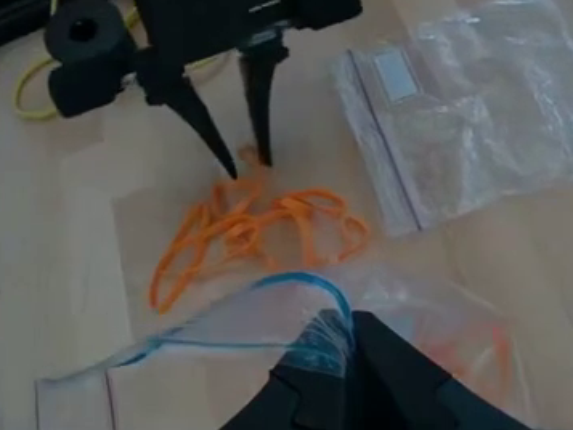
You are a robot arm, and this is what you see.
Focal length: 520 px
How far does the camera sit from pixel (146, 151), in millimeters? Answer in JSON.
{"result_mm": 418}
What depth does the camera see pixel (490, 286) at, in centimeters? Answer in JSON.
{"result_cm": 30.7}
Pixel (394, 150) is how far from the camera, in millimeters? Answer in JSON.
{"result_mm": 365}
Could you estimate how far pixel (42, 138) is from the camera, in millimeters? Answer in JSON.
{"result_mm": 452}
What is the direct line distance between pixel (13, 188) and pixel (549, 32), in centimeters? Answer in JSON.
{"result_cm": 43.6}
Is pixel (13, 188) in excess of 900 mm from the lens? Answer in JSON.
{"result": false}
